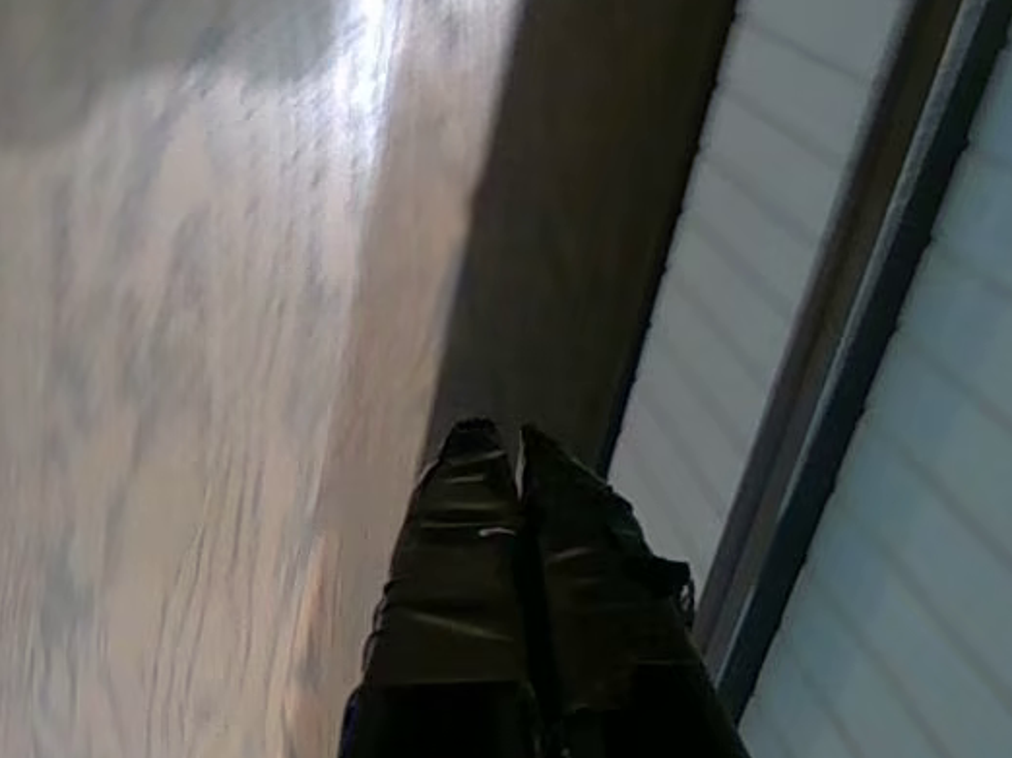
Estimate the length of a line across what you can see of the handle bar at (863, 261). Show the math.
Actual span ≈ 2.1 cm
Edge pixels: (822, 247), (911, 279)
Span in pixels = √((911 - 822)² + (279 - 247)²) = 95 px
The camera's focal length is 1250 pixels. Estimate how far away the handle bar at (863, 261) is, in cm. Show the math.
Depth = focal length × actual span / span in pixels = 1250 × 2.1 / 95 = 27.6 cm
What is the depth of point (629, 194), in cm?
53.3
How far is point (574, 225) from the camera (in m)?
0.538
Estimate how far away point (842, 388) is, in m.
0.290
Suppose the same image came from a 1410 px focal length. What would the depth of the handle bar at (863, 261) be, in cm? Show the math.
Depth = focal length × actual span / span in pixels = 1410 × 2.1 / 95 = 31.2 cm
